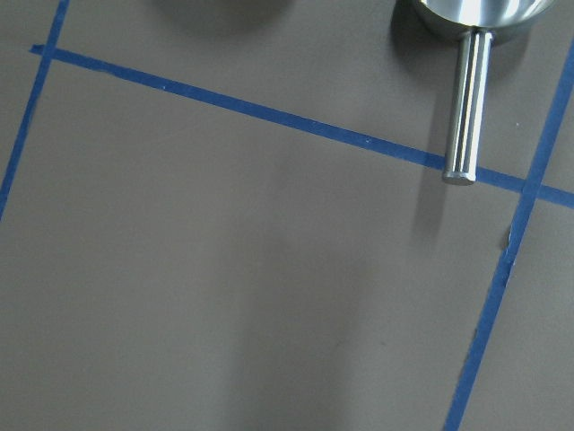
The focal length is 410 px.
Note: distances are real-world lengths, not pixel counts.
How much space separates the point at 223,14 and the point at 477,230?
25.5cm

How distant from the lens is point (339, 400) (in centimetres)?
30.7

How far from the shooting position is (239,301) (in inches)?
12.65

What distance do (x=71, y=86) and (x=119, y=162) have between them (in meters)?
0.080

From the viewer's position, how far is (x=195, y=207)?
1.080 ft

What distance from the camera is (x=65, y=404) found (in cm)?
34.3

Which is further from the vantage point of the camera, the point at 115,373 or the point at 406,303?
the point at 115,373

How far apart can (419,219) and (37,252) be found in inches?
12.33

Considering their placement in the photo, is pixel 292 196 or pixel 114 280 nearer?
pixel 292 196

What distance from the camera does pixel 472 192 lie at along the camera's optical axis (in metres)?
0.297

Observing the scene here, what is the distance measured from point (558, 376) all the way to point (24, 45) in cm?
49.5

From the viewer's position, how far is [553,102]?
0.290 m

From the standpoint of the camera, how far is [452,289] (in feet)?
0.974

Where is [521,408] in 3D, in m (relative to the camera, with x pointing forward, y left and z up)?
(0.287, -0.162, -0.135)

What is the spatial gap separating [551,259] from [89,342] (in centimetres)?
35.8

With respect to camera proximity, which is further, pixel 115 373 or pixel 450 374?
pixel 115 373

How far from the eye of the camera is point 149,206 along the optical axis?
0.335 meters

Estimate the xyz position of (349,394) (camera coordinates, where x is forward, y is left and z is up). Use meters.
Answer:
(0.306, -0.045, -0.133)

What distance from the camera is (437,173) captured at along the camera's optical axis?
0.301 m

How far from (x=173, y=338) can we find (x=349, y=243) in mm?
158

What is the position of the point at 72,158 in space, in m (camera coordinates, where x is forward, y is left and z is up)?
(0.348, 0.181, 0.047)
